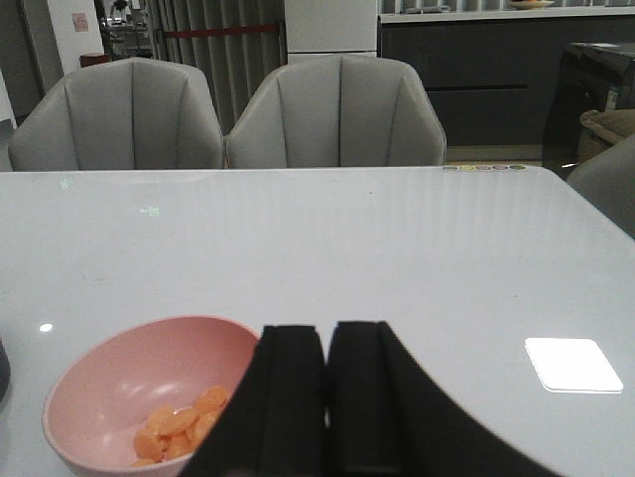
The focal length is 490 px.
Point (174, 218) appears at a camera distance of 69 centimeters.
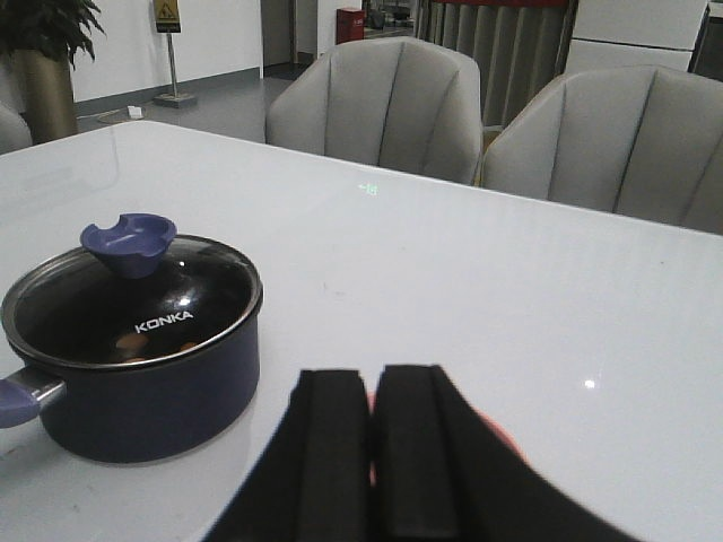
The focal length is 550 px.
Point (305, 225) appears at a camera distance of 73 centimeters.
